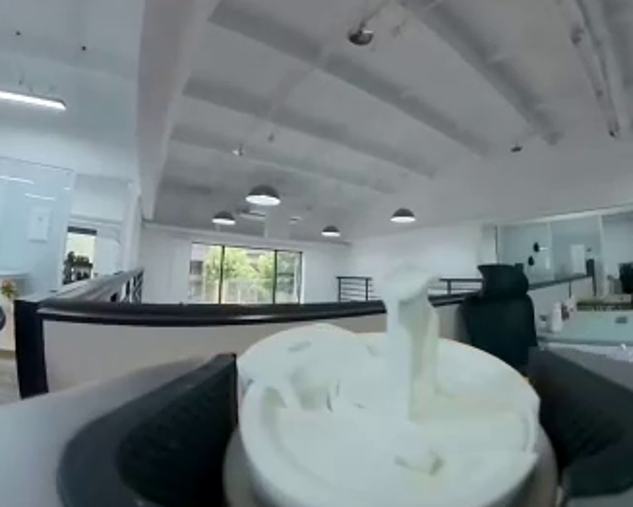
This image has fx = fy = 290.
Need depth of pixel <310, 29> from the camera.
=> That's 280.1 centimeters.
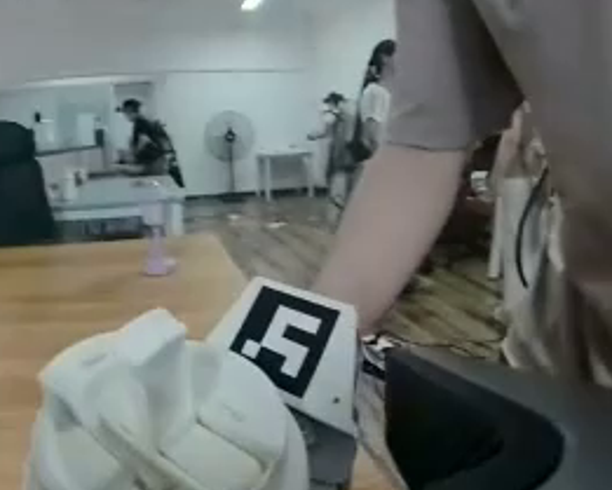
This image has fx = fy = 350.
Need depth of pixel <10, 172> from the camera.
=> That's 98.9 centimeters.
